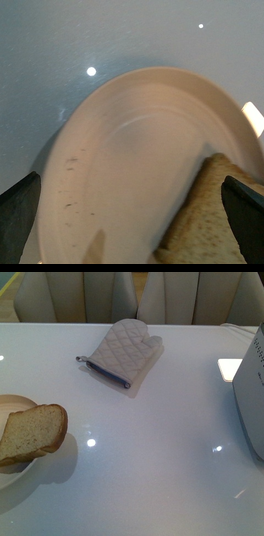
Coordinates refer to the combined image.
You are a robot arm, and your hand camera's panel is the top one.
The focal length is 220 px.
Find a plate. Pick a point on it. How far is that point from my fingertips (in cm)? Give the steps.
Where the fingertips would meet: at (129, 181), depth ≈ 10.2 cm
Plate: at (121, 165), depth ≈ 18.3 cm
Ahead = object depth − fingertip depth = 18.3 − 10.2 = 8.1 cm
Right of the fingertips ≈ 0.1 cm
Down from the fingertips ≈ 0.4 cm
Straight-line distance = √(ahead² + right² + down²) = √(8.1² + 0.1² + 0.4²) = 8.1 cm
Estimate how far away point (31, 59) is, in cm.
18.3
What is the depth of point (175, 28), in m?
0.245
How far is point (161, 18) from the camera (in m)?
0.239
